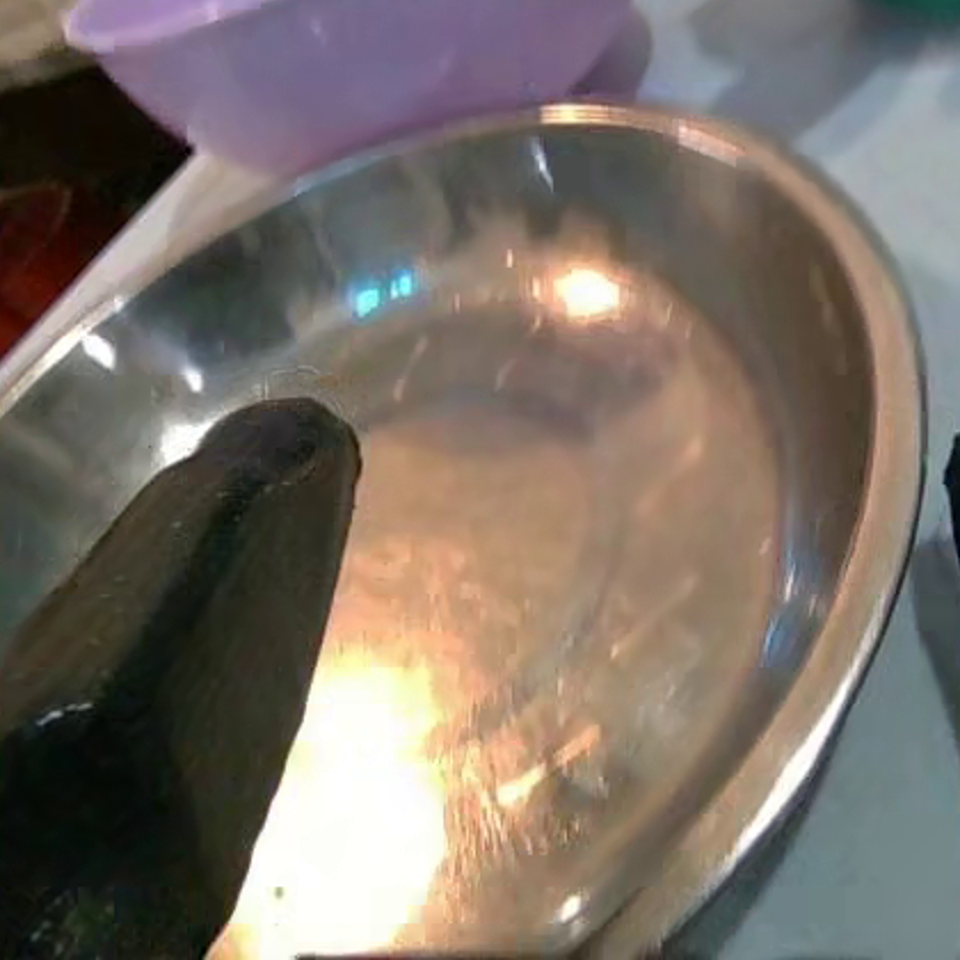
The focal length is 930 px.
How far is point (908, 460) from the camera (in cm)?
9.2
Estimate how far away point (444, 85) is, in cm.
18.1
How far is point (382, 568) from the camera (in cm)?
14.8
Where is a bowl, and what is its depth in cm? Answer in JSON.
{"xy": [328, 10], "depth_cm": 16.2}
